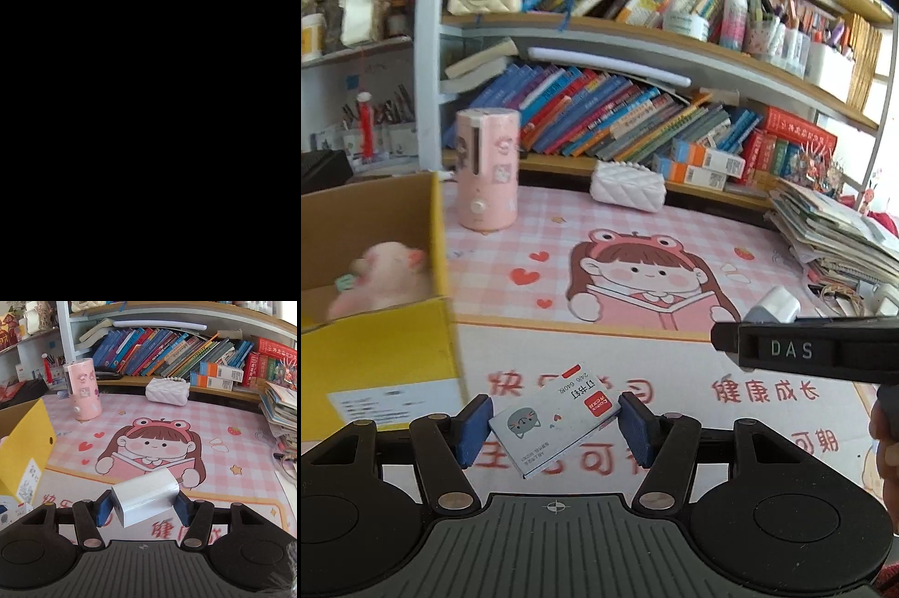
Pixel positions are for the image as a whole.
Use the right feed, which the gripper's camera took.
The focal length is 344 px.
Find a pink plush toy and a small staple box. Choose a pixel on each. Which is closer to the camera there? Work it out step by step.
Pink plush toy: pixel (386, 281), depth ≈ 21.6 cm
Small staple box: pixel (556, 421), depth ≈ 13.4 cm
Comparison: 13.4 < 21.6
Closer: small staple box
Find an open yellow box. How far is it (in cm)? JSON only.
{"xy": [326, 359], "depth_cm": 16.0}
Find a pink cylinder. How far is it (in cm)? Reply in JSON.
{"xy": [487, 169], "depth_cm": 39.5}
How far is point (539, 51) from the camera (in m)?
0.464
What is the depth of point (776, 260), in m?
0.495
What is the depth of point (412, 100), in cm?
67.6
